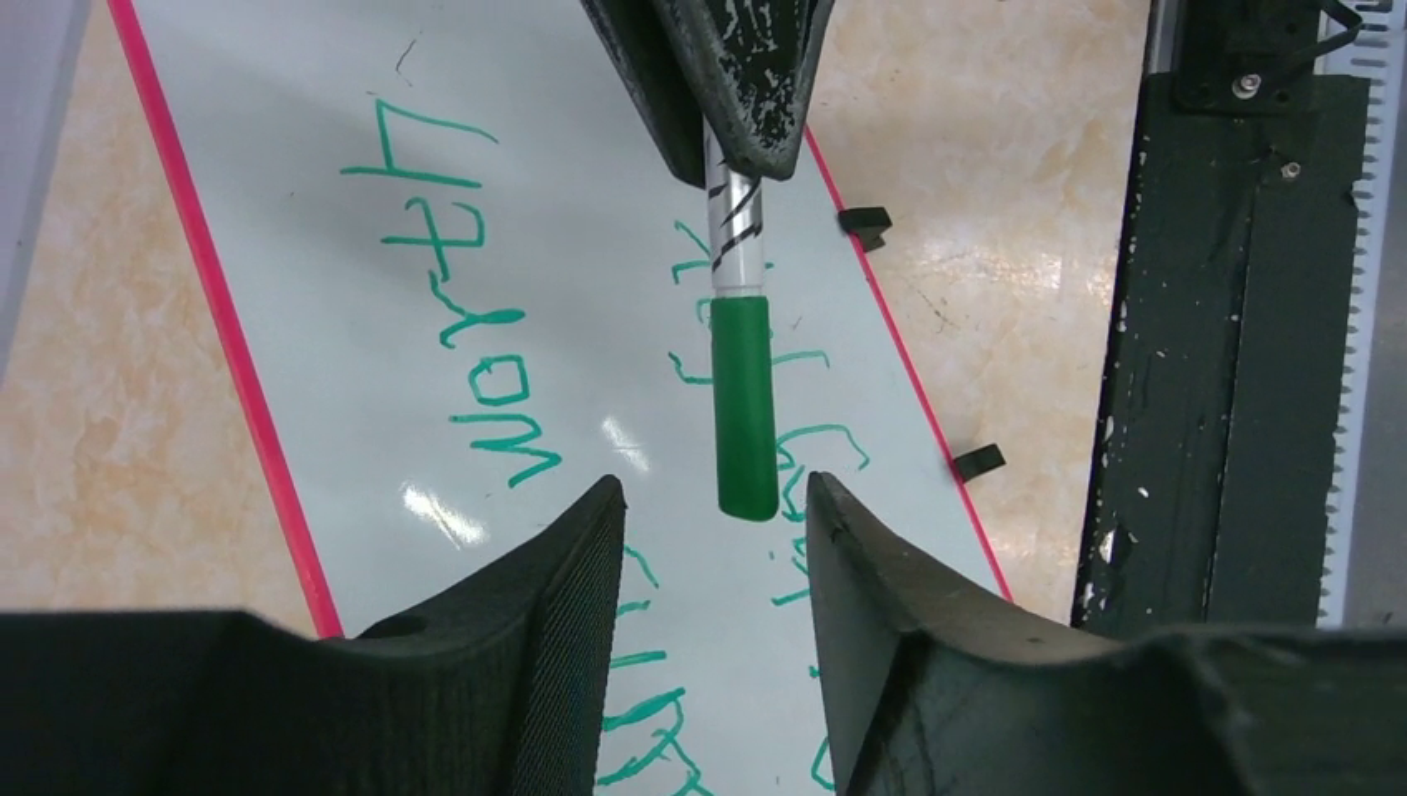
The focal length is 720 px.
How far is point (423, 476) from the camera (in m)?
0.230
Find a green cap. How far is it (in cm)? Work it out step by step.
Location: (745, 422)
Edge pixels: (739, 297), (749, 520)
Apparent span = √((749 - 739)² + (520 - 297)²) = 223 px
Real span ≈ 4.1 cm
Distance = focal length × real span / apparent span = 720 × 4.1 / 223 = 13.2 cm
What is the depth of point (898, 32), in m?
0.434
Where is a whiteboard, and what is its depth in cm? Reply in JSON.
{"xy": [442, 219], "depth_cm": 26.2}
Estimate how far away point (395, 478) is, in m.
0.225
